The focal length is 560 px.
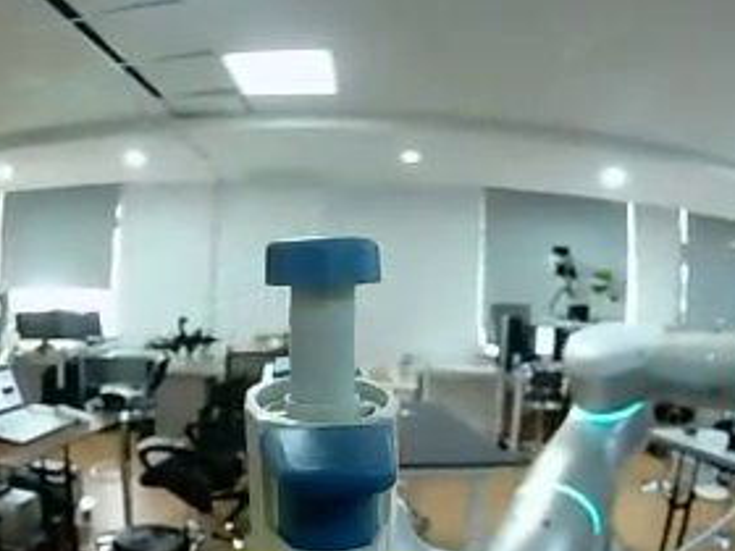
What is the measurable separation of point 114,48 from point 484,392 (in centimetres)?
432.8

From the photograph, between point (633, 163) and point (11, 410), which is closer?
point (11, 410)

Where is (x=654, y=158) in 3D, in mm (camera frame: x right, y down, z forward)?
(2237, -967, 3888)

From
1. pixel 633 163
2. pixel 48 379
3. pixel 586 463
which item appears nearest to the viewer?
pixel 586 463

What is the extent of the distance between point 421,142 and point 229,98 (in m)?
1.485

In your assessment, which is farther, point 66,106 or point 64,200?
point 64,200

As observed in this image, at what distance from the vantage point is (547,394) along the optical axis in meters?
4.571

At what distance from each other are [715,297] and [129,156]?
614.2 centimetres

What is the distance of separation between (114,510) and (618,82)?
389.1cm

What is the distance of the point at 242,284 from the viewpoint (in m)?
5.341

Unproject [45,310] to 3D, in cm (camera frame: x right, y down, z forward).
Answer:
(-337.6, 29.1, 518.6)

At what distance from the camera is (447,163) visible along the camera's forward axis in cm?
474.5

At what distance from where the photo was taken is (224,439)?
8.413 ft

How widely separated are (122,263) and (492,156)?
3.700 m

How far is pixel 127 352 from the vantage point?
4.944m

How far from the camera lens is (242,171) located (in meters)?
5.201

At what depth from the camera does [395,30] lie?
258.7cm

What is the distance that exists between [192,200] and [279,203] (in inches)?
34.57

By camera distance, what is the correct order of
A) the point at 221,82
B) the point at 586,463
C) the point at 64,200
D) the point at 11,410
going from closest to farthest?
the point at 586,463
the point at 11,410
the point at 221,82
the point at 64,200

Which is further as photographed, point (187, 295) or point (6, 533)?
point (187, 295)

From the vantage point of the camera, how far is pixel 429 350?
541.5 cm

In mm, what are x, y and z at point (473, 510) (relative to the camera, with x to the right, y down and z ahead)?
(411, 864, 1926)

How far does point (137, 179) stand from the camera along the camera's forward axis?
5.198 m
